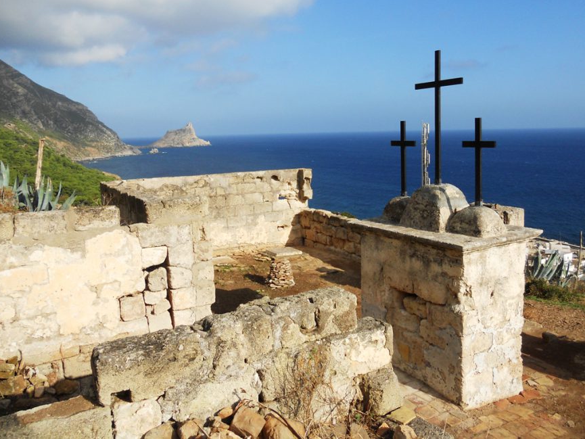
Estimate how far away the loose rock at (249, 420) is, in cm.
266.6
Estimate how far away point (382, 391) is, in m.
3.354
